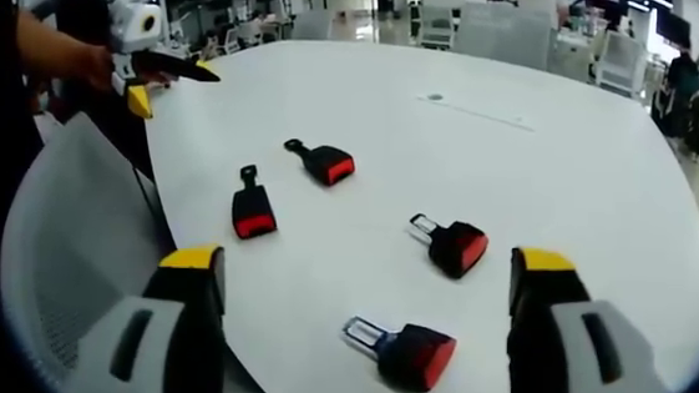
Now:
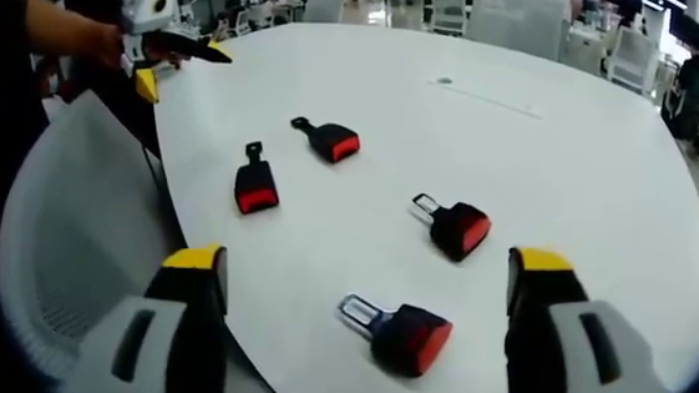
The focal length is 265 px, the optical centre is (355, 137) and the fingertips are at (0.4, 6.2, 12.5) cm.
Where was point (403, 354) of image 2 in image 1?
[410, 372]
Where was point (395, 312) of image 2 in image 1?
[399, 332]
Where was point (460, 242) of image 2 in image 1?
[459, 260]
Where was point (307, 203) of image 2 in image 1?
[305, 227]
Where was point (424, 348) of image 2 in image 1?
[430, 365]
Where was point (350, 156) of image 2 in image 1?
[346, 178]
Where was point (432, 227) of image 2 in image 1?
[431, 247]
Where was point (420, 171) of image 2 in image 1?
[415, 190]
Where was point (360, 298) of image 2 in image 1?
[364, 320]
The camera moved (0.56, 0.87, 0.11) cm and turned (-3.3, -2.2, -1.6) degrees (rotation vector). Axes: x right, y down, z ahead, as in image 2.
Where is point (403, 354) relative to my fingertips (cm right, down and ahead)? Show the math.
Match in image 1: (410, 372)
Lens distortion: too large to triangulate
Depth by eye ≈ 13.2 cm
Right of the camera ≈ 3.2 cm
Down from the camera ≈ 14.7 cm
From the fingertips = (right, down, depth) - fingertips = (3.2, 14.7, 13.2) - (0.4, 6.2, 12.5) = (2.8, 8.5, 0.7) cm
Would the fingertips close on that exact spot? no
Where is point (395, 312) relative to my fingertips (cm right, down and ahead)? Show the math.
Match in image 1: (399, 332)
Lens distortion: too large to triangulate
Depth by eye ≈ 16.8 cm
Right of the camera ≈ 3.0 cm
Down from the camera ≈ 13.3 cm
From the fingertips = (right, down, depth) - fingertips = (3.0, 13.3, 16.8) - (0.4, 6.2, 12.5) = (2.6, 7.1, 4.3) cm
Would the fingertips close on that exact spot? no
